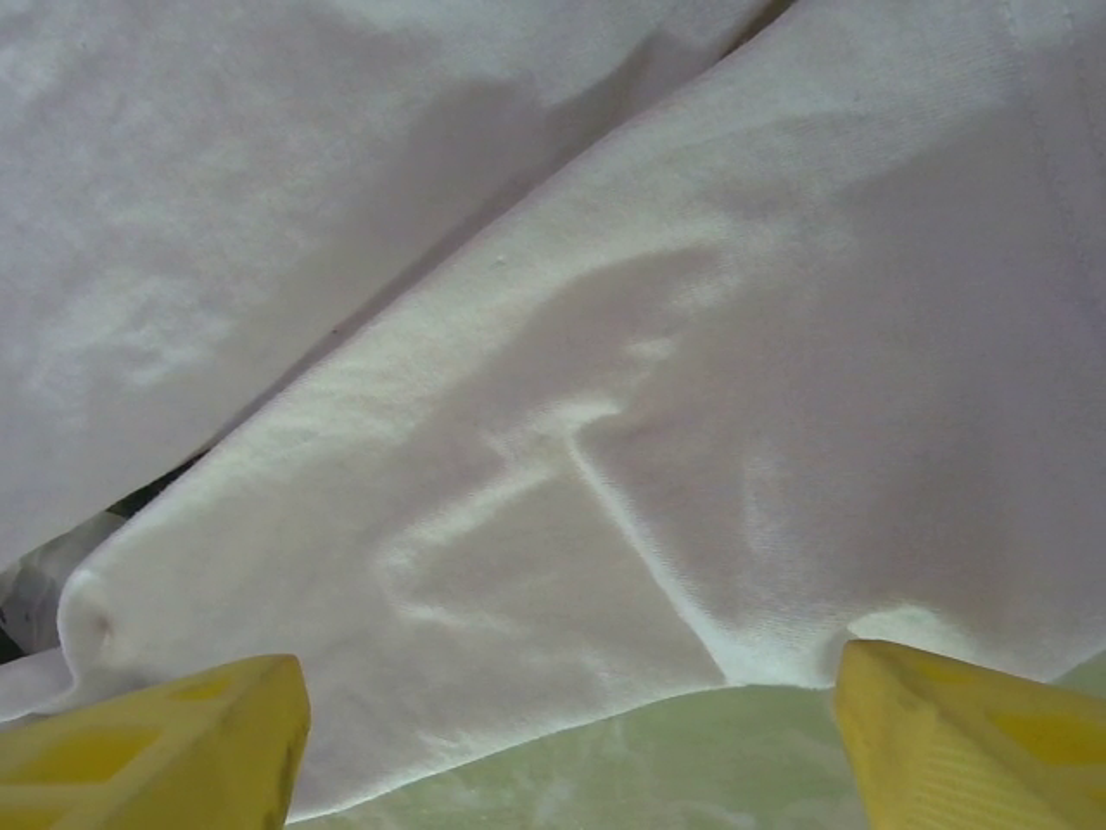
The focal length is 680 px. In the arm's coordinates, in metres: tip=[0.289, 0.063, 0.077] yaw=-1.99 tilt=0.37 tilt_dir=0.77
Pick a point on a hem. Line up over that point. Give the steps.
Hem: at (1058, 78)
Spot straight below the gripper: (662, 503)
Error right in the picture ~ 0.063 m
Error up in the picture ~ 0.080 m
Picture right, in the arm's axes = (cos(yaw), sin(yaw)) = (cos(-1.99), sin(-1.99)) = (-0.407, -0.913)
Picture up, in the arm's axes = (-sin(yaw), cos(yaw)) = (0.913, -0.407)
Move = error right * picture right + error up * picture up = 0.063 * (-0.407, -0.913) + 0.080 * (0.913, -0.407) = (0.047, -0.090) m
Goal = tip + move = (0.289, 0.063) + (0.047, -0.090) = (0.336, -0.027) m
Distance to move = sqrt(0.047**2 + (-0.090)**2) = 0.102 m
Lined up before the move (within 0.02 m)? 0.102 >= 0.02, so no
